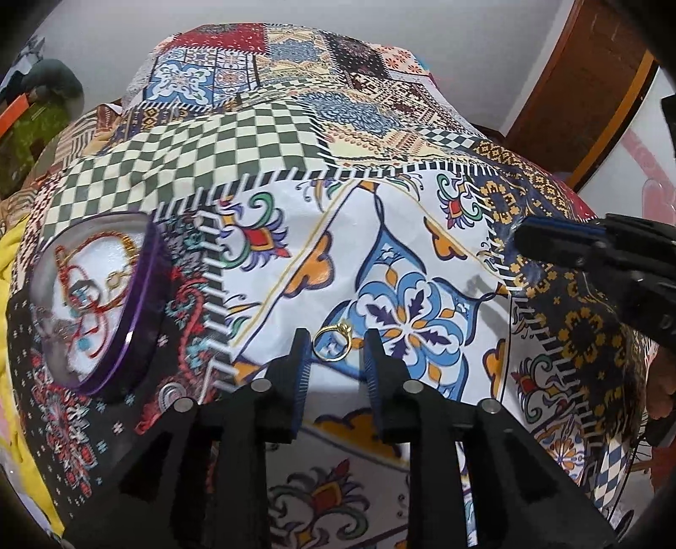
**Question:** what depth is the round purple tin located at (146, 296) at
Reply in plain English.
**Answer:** Looks like 9.6 cm.

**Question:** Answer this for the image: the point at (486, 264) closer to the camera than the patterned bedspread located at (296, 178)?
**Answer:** no

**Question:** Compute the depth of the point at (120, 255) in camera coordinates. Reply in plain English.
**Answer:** Depth: 10.2 cm.

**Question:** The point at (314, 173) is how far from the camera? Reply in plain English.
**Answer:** Roughly 15.2 cm from the viewpoint.

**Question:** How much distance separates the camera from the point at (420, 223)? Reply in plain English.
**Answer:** It's roughly 15.7 cm from the lens.

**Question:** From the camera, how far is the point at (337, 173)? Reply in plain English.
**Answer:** 15.6 cm, roughly.

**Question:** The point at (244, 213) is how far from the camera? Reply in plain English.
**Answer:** The camera is 13.9 cm from the point at (244, 213).

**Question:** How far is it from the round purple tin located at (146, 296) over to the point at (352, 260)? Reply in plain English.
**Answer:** ~10.9 cm

